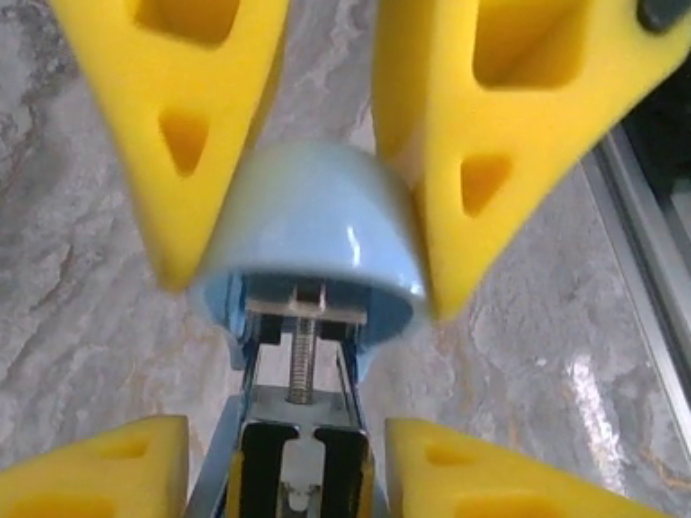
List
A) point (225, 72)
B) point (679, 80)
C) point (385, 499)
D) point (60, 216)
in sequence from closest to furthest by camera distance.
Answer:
point (225, 72) < point (385, 499) < point (60, 216) < point (679, 80)

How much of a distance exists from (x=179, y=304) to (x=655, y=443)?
0.700ft

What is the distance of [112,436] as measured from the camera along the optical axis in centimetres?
8.3

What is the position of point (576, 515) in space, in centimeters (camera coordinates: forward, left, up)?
(7.0, -2.1, -2.4)

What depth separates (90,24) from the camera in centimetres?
6.2

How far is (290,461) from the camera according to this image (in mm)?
75

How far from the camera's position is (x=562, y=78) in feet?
0.233

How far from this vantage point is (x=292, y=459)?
7.5 cm

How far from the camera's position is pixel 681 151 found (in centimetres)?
37.1

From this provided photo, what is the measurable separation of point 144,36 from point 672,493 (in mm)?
291

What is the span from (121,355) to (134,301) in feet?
0.093

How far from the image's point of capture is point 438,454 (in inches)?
3.26

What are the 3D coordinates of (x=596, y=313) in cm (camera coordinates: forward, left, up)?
(33.4, -11.2, -2.4)

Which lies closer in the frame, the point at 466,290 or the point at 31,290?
the point at 466,290

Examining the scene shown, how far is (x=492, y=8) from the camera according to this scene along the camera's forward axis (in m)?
0.070

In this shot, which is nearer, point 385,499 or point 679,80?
point 385,499

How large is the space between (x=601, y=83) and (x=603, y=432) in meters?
0.263
